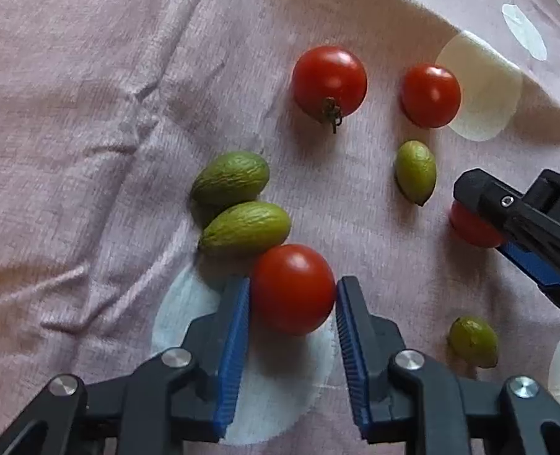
- closest between the spot at pixel (350, 26) and the pink dotted tablecloth near (18, 65): the pink dotted tablecloth near (18, 65)
- the spot at pixel (71, 303)/the spot at pixel (259, 441) closer to camera: the spot at pixel (71, 303)
- farther object (the spot at pixel (13, 81) | the spot at pixel (158, 359)): the spot at pixel (13, 81)
- less depth (the spot at pixel (495, 138) vs the spot at pixel (251, 61)): the spot at pixel (251, 61)
- Euclidean the spot at pixel (158, 359)–the pink dotted tablecloth near (18, 65): 12 centimeters
